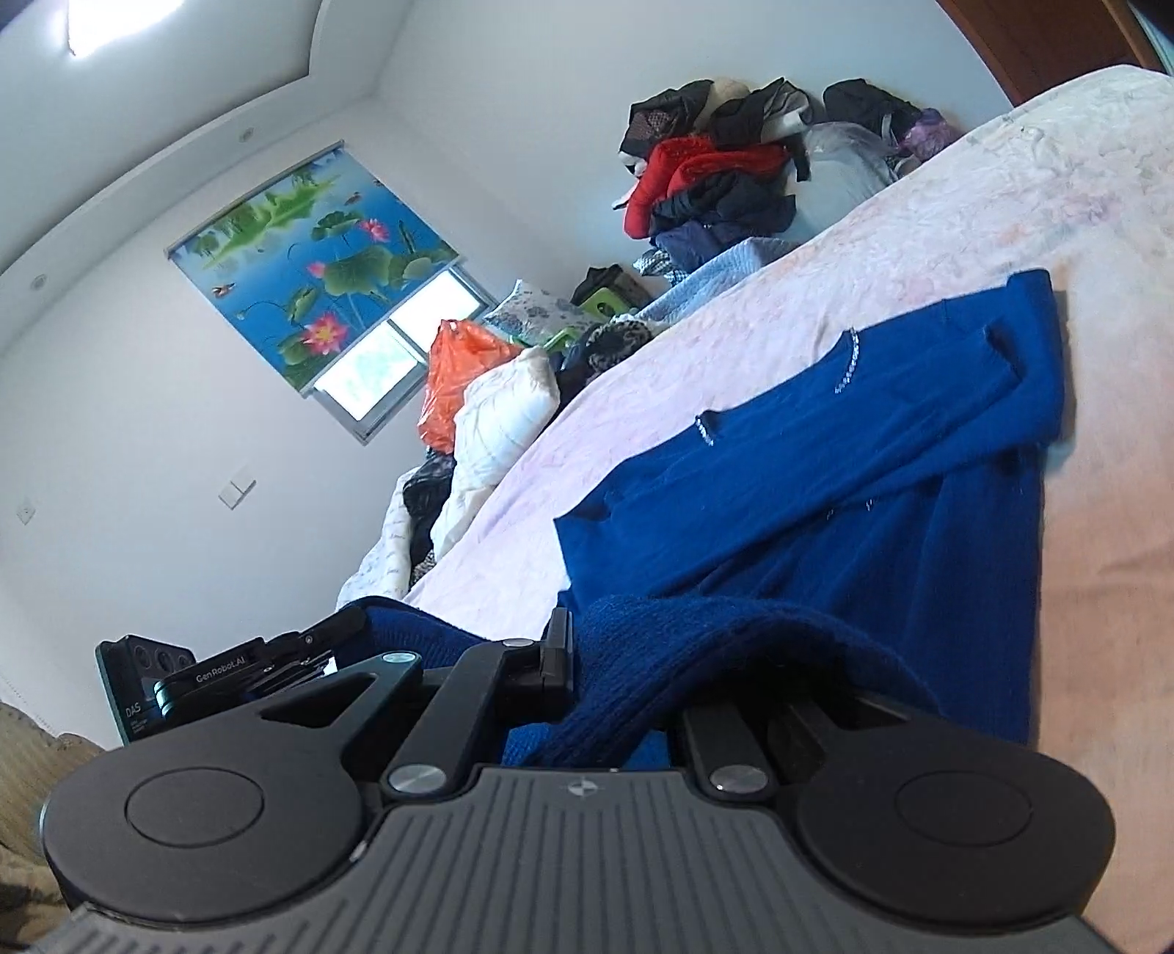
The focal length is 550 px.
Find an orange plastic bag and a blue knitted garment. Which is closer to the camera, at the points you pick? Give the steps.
Orange plastic bag: at (462, 352), depth ≈ 146.6 cm
Blue knitted garment: at (853, 518), depth ≈ 27.8 cm
Comparison: 27.8 < 146.6
Closer: blue knitted garment
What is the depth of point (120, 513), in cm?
176.6
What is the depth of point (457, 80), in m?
2.34
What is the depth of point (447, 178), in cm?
282.0
